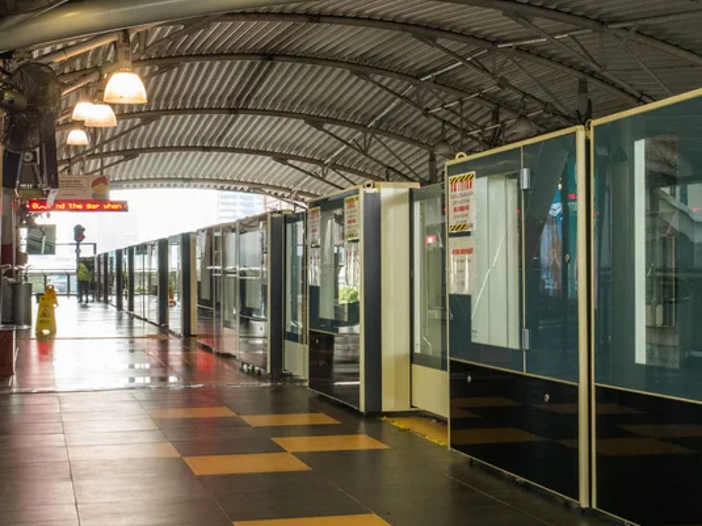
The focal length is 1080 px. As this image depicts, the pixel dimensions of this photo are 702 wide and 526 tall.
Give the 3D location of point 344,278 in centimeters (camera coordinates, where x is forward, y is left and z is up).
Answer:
(1187, 7, -17)

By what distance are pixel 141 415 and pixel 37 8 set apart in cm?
440

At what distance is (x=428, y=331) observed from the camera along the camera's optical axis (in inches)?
424

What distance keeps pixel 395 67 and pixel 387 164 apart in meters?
12.5

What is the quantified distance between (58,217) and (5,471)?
233ft

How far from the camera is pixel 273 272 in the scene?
50.0ft

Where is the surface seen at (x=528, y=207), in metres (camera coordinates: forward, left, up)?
(7.53, -1.24, 0.38)

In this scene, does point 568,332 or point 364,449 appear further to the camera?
point 364,449

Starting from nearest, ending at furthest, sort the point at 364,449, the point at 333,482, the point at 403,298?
the point at 333,482 → the point at 364,449 → the point at 403,298

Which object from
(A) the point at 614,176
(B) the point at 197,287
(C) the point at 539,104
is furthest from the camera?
(C) the point at 539,104

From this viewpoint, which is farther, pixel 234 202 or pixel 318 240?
pixel 234 202

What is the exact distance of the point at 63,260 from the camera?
69.3 meters

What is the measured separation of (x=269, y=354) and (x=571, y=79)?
664 inches

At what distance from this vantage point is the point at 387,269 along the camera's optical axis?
441 inches

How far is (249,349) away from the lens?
53.2 feet

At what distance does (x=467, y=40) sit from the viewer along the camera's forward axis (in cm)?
2548

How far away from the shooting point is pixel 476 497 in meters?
7.25

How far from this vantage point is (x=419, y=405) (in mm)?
10823

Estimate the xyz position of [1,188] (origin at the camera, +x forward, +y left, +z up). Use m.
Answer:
(16.60, 5.35, 1.15)

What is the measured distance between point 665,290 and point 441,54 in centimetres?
2309

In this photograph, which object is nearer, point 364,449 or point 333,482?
point 333,482

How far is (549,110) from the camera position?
102 ft

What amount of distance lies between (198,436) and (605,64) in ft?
61.9
